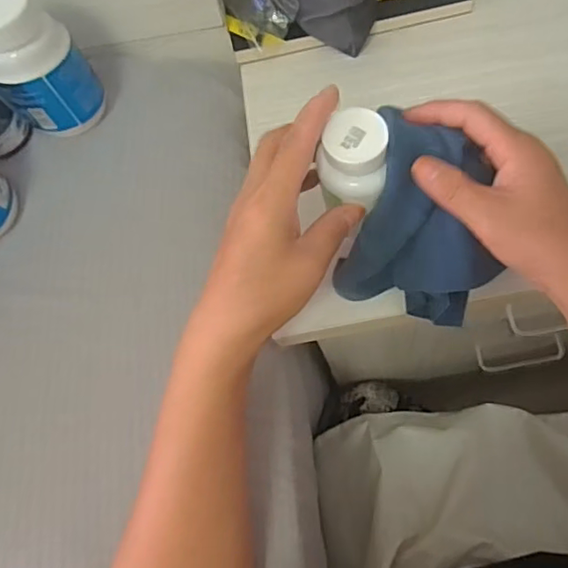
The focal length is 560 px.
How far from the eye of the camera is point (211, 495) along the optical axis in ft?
1.06

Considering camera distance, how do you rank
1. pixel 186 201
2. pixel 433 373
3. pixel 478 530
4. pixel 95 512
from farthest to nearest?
pixel 433 373 > pixel 478 530 > pixel 186 201 > pixel 95 512

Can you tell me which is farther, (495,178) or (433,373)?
(433,373)

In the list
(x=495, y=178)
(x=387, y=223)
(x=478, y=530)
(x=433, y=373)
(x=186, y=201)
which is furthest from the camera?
(x=433, y=373)

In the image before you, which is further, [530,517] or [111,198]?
[530,517]

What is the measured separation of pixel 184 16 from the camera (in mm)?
433

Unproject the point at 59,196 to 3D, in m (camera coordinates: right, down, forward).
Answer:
(-0.171, -0.070, 0.455)

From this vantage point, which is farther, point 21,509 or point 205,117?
point 205,117

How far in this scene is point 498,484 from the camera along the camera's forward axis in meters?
0.54

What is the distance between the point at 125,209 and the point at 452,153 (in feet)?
0.84

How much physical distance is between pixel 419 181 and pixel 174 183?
210mm

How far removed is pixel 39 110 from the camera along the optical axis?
0.43m

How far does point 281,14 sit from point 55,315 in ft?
0.95

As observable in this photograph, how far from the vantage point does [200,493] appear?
12.65 inches

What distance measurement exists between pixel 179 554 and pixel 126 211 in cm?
24.5

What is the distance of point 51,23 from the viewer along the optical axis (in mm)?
393

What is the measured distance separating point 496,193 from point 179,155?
26.1 cm

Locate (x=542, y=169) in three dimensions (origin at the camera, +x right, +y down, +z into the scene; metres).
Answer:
(0.143, -0.063, 0.290)

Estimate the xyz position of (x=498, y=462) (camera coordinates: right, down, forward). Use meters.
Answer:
(0.211, 0.172, 0.544)

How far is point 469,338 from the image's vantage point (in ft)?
2.10

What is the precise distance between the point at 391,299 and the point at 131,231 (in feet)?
0.67

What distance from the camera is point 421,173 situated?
31.2cm

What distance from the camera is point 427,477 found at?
532mm
